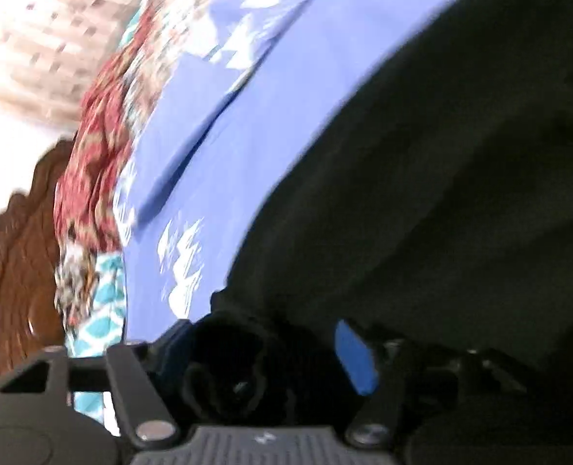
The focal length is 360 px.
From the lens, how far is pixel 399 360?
0.084 metres

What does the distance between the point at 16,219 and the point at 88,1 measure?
87.1 cm

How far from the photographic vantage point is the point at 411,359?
3.35 inches

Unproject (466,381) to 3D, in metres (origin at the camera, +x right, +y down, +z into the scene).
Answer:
(0.042, 0.034, 0.071)

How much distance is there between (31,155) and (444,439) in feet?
5.265

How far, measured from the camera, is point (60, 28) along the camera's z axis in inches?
43.21

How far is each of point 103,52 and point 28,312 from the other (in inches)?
42.78

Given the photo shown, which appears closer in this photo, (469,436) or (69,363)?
(469,436)

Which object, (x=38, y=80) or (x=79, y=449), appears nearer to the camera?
(x=79, y=449)

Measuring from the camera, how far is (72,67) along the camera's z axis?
4.200 ft

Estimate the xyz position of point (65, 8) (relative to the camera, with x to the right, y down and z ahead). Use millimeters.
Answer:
(-847, -897, 1023)

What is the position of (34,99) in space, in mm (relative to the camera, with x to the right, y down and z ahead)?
(-1156, -631, 1308)

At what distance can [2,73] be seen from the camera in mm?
1167

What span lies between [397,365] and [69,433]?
7.3 centimetres

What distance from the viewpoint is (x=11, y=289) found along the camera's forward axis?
0.877 meters

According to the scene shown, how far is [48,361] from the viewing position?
0.073 meters

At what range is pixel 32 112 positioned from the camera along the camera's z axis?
127.7 cm

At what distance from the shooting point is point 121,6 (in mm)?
1089

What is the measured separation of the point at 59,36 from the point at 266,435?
1659 mm

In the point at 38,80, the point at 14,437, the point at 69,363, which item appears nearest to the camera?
the point at 14,437

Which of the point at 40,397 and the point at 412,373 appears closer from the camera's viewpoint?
the point at 40,397

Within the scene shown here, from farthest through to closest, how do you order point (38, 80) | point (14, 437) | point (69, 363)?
point (38, 80), point (69, 363), point (14, 437)

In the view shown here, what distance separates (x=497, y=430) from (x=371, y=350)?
44 millimetres
